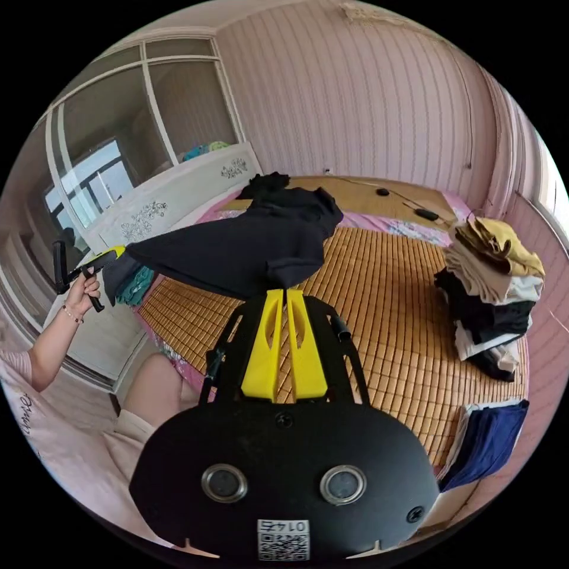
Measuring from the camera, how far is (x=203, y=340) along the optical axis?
1.574ft

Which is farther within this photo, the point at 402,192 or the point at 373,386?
the point at 402,192

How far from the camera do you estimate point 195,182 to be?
108.9 centimetres

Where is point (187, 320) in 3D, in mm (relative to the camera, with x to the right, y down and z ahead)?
(-365, 113, 549)

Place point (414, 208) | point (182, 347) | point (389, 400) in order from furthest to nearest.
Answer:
point (414, 208) > point (182, 347) > point (389, 400)

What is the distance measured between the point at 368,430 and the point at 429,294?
20.48 inches

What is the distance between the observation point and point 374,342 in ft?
1.146

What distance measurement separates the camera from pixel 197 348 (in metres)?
0.467

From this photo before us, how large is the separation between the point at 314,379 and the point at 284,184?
4.621ft

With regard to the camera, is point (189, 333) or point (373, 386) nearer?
point (373, 386)

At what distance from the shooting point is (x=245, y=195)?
1.212 metres

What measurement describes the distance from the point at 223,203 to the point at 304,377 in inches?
59.36

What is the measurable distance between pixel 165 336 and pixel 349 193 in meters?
1.199

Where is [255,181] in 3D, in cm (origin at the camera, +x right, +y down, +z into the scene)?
(-27.5, -98.1, 130.4)

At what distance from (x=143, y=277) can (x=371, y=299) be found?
0.967 meters

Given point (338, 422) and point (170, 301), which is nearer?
point (338, 422)

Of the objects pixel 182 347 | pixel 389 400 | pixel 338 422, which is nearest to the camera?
pixel 338 422

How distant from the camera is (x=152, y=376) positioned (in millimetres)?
362

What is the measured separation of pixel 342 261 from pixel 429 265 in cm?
31.3

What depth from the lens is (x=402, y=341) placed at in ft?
1.084

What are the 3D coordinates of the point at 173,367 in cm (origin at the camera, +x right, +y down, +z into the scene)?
(-37.8, 25.9, 44.8)

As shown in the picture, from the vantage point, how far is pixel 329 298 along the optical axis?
1.497 feet

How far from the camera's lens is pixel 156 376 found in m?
0.374
